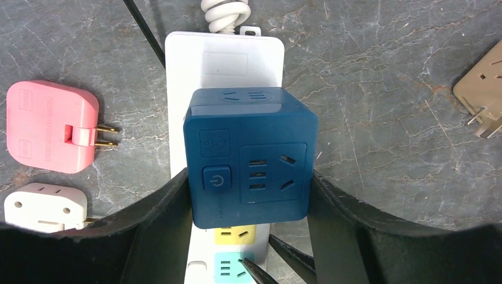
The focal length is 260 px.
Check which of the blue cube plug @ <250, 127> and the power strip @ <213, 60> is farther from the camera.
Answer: The power strip
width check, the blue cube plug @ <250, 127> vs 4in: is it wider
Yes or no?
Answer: No
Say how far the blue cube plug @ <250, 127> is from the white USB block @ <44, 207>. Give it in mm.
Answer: Roughly 201mm
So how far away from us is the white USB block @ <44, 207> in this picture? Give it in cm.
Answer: Roughly 20.4cm
